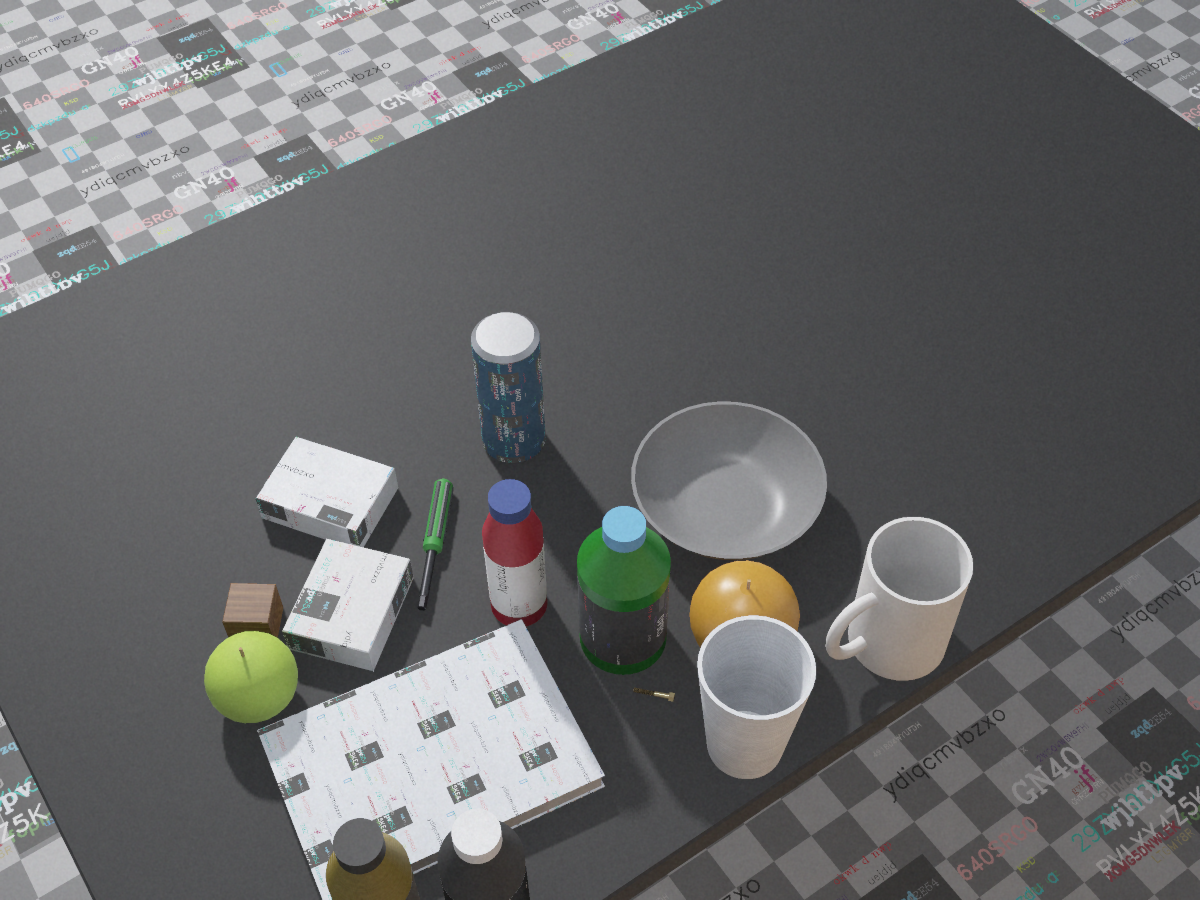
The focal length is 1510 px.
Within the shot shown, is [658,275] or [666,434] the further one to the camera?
[658,275]

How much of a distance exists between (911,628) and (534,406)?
1.129 feet

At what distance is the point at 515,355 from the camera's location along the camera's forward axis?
1.144m

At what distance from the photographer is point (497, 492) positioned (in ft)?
3.465

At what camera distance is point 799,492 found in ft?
3.962

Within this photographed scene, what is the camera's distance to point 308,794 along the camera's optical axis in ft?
3.446

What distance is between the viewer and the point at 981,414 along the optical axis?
4.189 feet

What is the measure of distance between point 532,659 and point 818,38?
0.806 metres

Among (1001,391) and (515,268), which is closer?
(1001,391)

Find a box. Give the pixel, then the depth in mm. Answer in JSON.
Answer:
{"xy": [327, 493], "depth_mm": 1196}

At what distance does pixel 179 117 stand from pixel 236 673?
1641mm

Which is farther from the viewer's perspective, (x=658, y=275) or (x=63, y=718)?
(x=658, y=275)

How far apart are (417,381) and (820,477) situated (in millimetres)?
360

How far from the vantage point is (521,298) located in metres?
1.362

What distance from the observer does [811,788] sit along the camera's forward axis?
1.748 m

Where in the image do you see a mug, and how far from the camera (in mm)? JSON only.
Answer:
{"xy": [895, 620], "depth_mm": 1062}

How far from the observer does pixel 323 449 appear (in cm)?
122.3

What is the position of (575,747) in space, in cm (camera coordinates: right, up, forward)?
(-1.7, -21.2, 107.1)

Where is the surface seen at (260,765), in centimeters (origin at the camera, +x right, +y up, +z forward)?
(-24.4, -22.7, 108.4)
